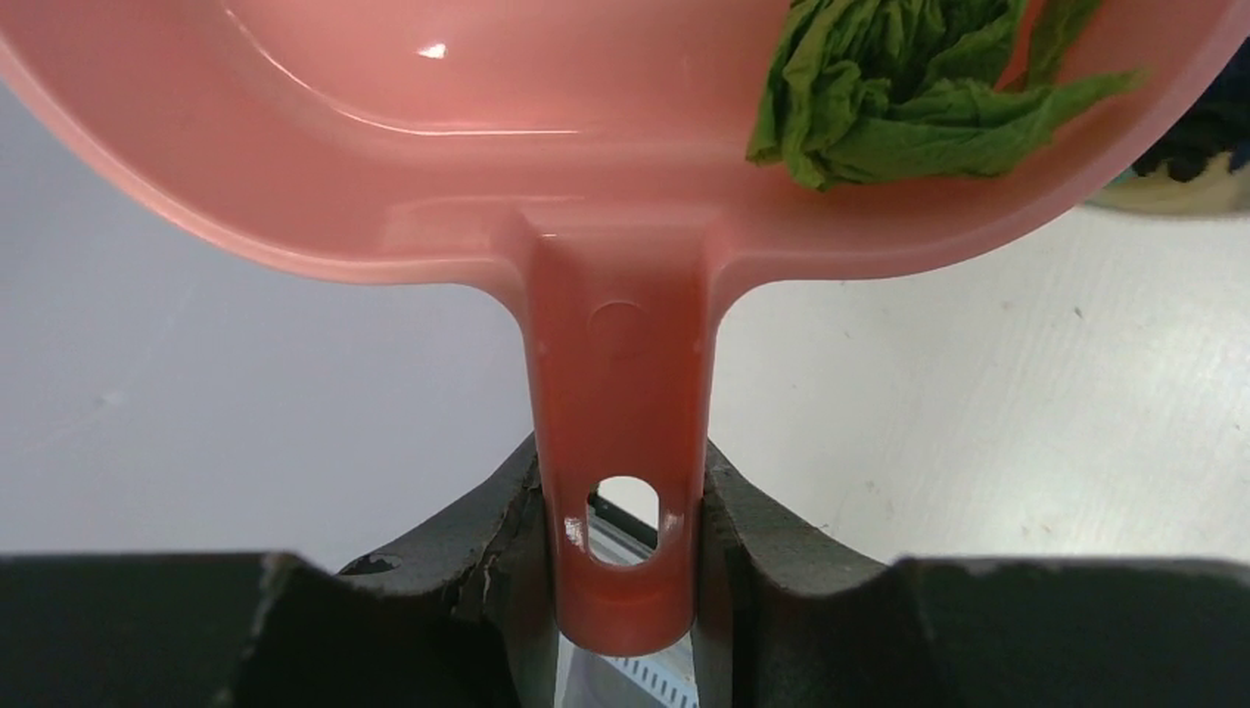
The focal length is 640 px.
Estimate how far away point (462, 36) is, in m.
0.103
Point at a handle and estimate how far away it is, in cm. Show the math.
Position in the image: (618, 316)
Edges: (538, 439), (705, 439)
Size in pixels = 705 - 538 = 167 px
Real size ~ 2.6 cm
Distance = focal length * real size / size in pixels = 640 * 2.6 / 167 = 10.0 cm
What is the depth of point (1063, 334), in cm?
36.5
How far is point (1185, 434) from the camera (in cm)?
33.7
